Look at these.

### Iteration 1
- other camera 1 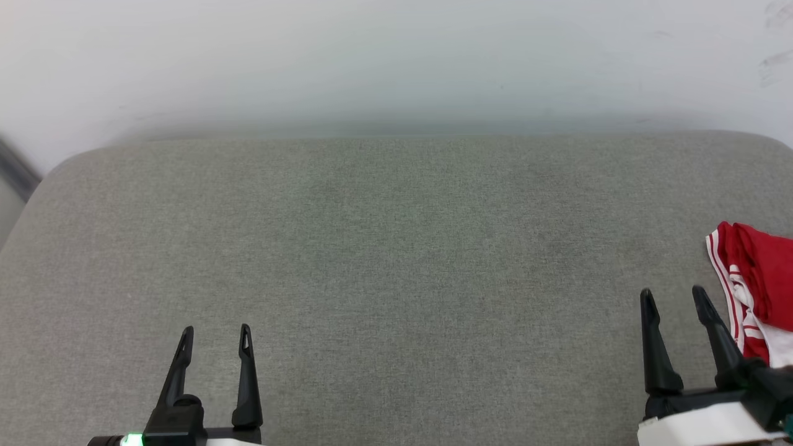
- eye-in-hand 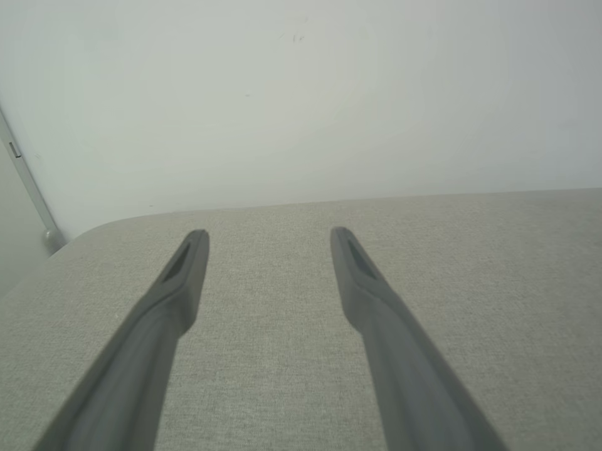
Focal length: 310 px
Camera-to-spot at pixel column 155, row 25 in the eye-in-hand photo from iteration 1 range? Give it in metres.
0.547 metres


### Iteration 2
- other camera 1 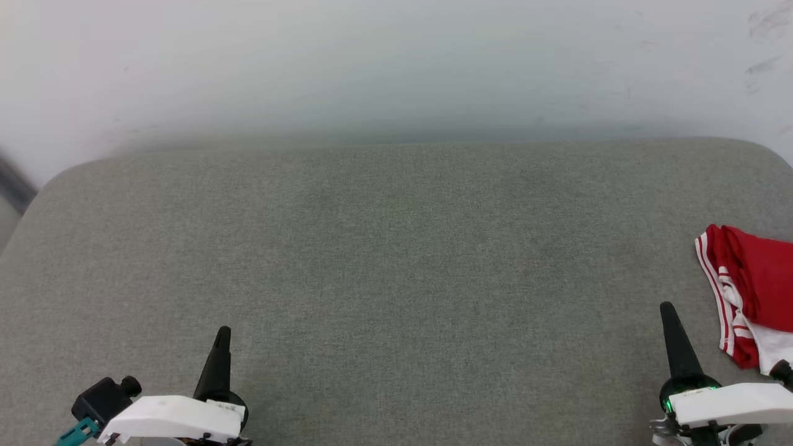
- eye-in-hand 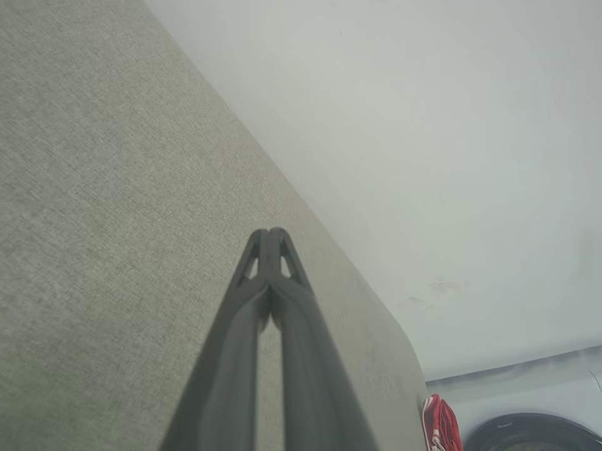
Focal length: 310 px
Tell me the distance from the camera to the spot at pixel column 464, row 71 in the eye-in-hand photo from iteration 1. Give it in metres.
0.585 metres

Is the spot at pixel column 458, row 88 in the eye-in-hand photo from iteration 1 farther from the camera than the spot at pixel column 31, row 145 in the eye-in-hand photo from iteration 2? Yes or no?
Yes

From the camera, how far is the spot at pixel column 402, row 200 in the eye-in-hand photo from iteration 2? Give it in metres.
0.725 metres

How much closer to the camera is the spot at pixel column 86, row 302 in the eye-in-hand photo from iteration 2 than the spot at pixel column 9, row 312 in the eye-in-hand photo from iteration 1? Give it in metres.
0.177 metres

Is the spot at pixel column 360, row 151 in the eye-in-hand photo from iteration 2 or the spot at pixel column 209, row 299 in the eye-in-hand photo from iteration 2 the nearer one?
The spot at pixel column 209, row 299 in the eye-in-hand photo from iteration 2

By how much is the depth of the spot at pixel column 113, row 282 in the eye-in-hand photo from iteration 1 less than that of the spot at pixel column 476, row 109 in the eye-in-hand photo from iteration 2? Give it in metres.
0.238 metres

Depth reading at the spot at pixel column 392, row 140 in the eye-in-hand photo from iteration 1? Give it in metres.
0.652 metres

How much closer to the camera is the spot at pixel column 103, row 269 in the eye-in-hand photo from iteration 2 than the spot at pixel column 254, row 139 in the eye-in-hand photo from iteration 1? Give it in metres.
0.492 metres

